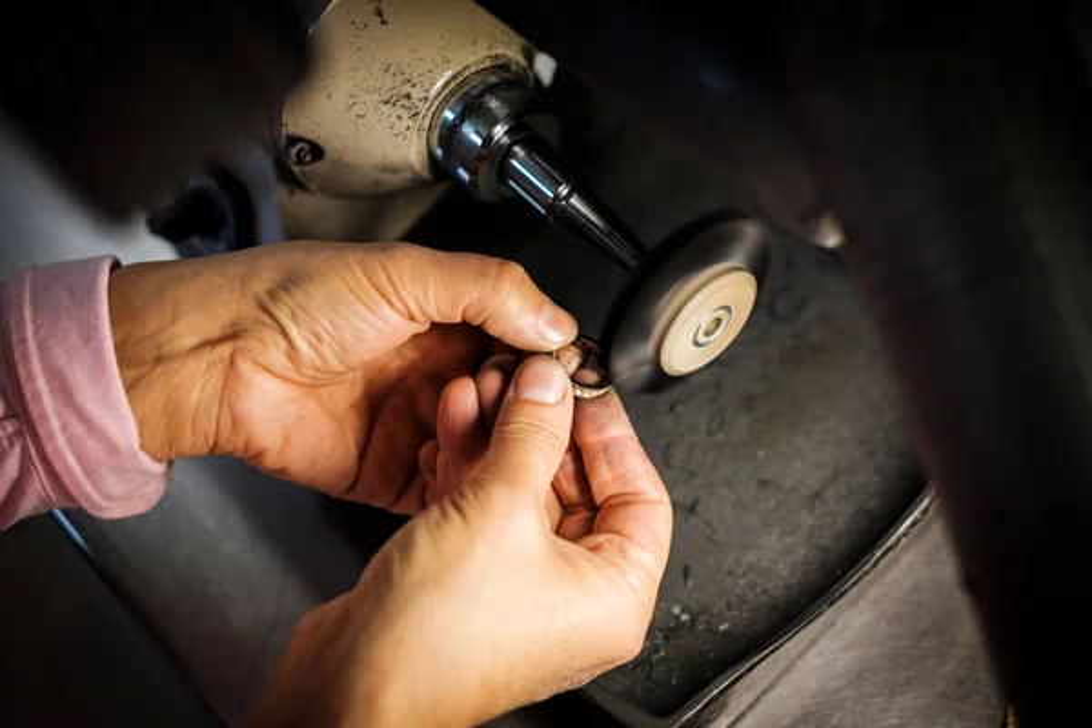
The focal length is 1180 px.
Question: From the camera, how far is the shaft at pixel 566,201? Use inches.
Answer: About 17.0in.

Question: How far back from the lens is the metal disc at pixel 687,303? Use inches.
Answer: 17.9in or so.

